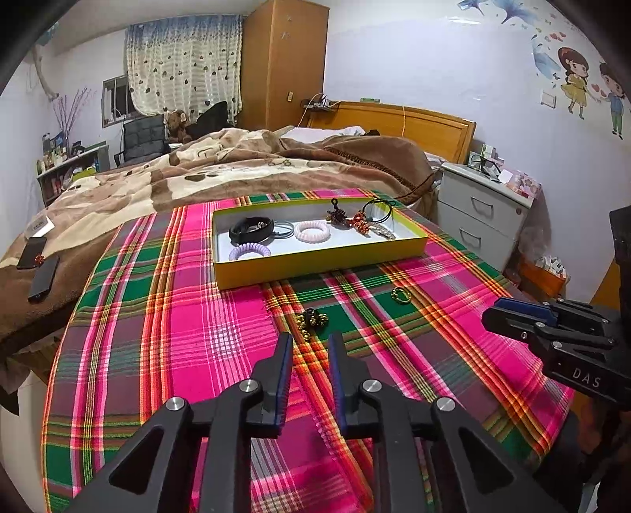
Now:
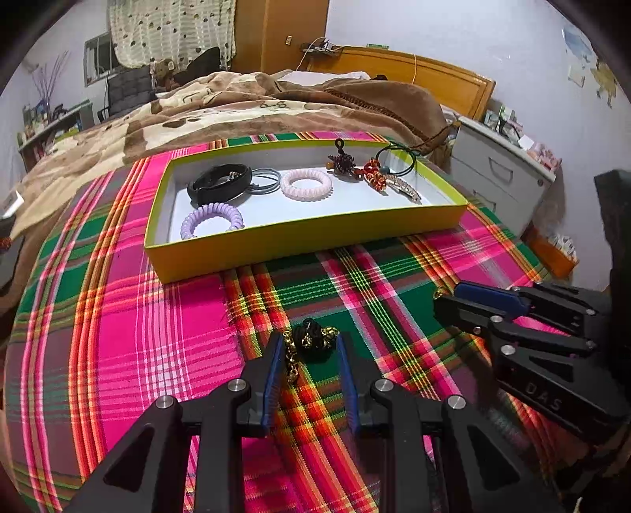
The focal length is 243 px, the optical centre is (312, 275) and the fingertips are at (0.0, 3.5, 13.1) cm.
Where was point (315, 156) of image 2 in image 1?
[317, 211]
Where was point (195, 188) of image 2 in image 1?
[236, 232]
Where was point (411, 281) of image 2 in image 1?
[383, 289]
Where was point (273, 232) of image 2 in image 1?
[291, 259]
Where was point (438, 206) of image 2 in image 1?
[404, 239]
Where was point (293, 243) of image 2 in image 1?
[305, 266]
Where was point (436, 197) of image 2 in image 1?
[406, 235]
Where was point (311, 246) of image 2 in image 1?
[316, 269]
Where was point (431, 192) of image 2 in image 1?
[403, 232]
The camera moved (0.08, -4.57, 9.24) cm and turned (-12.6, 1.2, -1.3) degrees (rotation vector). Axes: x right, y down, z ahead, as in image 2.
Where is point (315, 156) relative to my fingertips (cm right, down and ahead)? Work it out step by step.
Match in image 1: (317, 211)
Lens distortion: small
Without the rotation = (317, 211) rotated by (12.6, -1.2, 1.3) degrees = (314, 149)
Disparity in y = 149 - 156 = -7 px, too small to triangulate
Estimated depth ≈ 26.7 cm
Right of the camera ≈ 0.3 cm
Down from the camera ≈ -14.4 cm
From the fingertips = (right, down, depth) - fingertips = (0.3, -14.4, 26.7) - (0.0, 3.5, 13.1) = (0.3, -17.9, 13.6) cm
If I closed now, would that point be between the fingertips? no
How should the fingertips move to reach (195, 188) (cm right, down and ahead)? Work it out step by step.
Match in image 1: (236, 232)
Lens distortion: too large to triangulate
Estimated depth ≈ 20.0 cm
Right of the camera ≈ -11.1 cm
Down from the camera ≈ -8.3 cm
From the fingertips = (right, down, depth) - fingertips = (-11.1, -8.3, 20.0) - (0.0, 3.5, 13.1) = (-11.1, -11.8, 6.9) cm
If I closed now, would that point be between the fingertips? no
